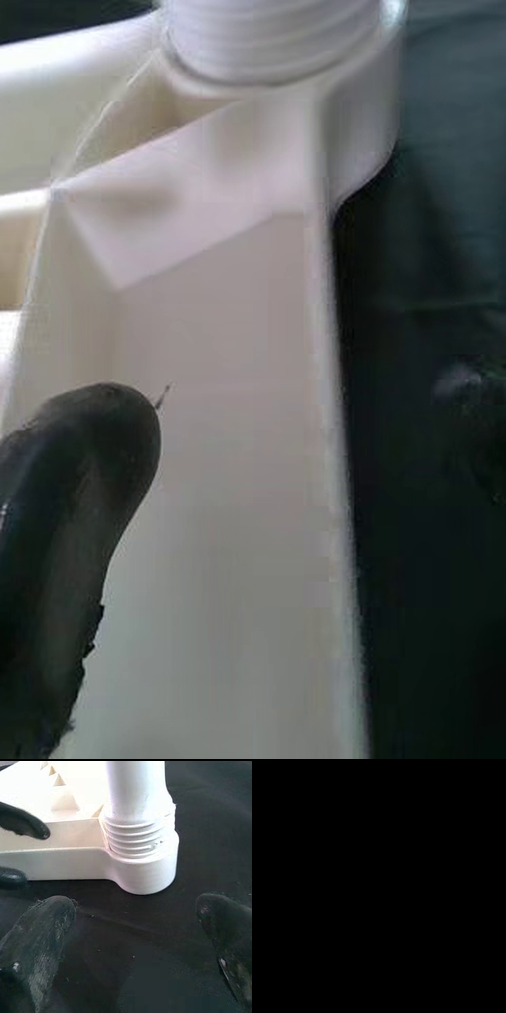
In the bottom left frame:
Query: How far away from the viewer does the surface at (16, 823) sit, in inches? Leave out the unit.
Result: 7.8
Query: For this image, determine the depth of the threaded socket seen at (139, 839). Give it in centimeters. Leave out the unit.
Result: 15.2
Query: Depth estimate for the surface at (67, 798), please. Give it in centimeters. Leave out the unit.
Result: 34.0
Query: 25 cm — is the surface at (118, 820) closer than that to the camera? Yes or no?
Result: Yes
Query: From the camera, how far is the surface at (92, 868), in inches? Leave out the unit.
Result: 8.0
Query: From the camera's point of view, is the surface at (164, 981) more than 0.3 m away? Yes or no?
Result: No
